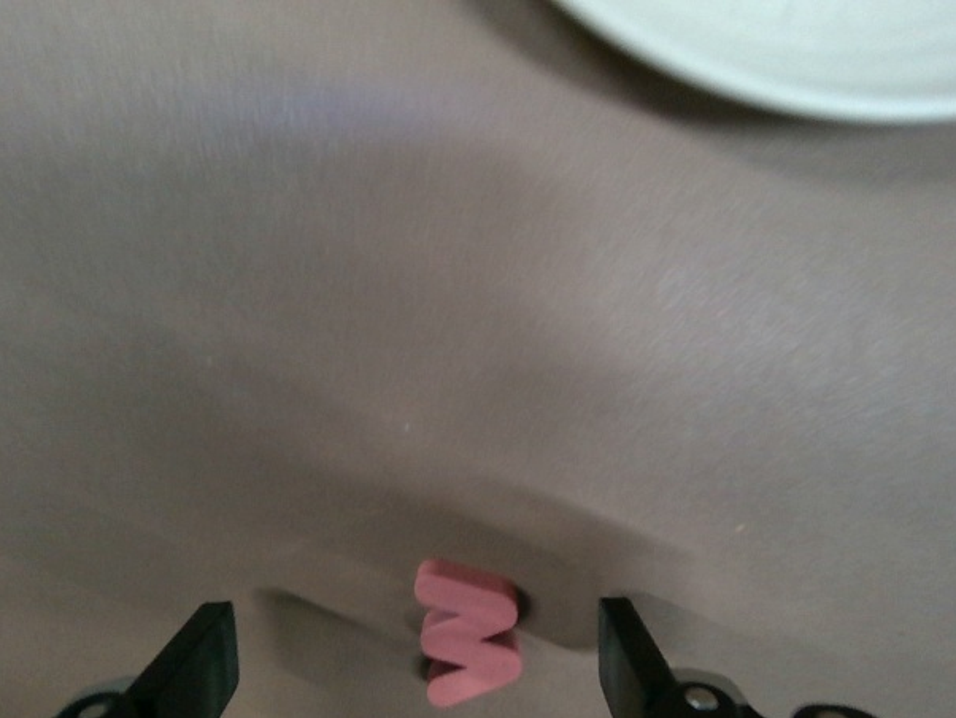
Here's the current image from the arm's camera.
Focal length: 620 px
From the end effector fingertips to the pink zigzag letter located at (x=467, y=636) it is 0.02 m.
